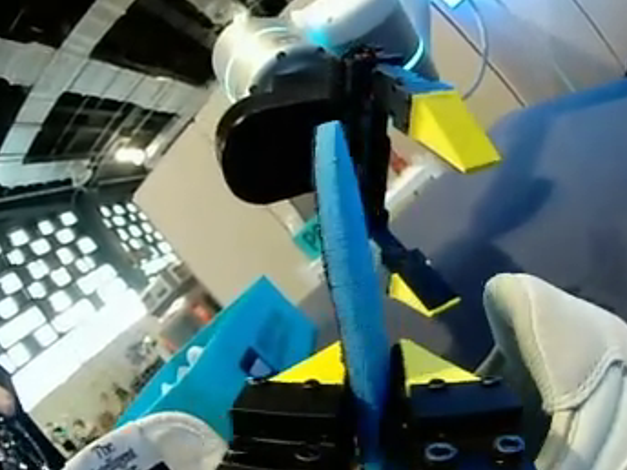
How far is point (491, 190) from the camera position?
21.66 inches

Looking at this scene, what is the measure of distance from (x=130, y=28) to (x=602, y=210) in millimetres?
6757

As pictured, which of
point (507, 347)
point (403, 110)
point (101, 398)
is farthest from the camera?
point (101, 398)

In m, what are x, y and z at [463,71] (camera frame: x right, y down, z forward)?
(0.808, -0.891, 1.858)

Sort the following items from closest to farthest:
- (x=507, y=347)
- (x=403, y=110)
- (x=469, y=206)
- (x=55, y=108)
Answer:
(x=507, y=347)
(x=403, y=110)
(x=469, y=206)
(x=55, y=108)

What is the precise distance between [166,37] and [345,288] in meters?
7.31

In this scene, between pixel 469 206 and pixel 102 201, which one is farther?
pixel 102 201

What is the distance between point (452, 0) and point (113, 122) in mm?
7153

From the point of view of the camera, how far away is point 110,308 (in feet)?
23.42

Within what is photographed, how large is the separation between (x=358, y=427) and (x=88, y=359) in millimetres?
8226

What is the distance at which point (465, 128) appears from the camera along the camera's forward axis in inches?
5.71

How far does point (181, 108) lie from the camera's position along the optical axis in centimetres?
683.9

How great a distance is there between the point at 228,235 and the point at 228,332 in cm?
217.6

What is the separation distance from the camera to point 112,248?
7411 millimetres

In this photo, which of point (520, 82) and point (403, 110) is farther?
point (520, 82)

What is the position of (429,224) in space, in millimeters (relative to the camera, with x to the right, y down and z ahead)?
(207, -16, 672)

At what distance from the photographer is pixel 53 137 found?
5867mm

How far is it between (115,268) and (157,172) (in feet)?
19.03

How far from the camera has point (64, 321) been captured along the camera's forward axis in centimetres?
646.1

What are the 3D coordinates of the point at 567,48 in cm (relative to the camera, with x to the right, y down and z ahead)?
(150.5, -111.4, 174.7)

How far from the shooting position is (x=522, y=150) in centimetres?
57.0

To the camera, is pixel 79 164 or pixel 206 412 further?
pixel 79 164

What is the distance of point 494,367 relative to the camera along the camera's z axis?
0.411ft
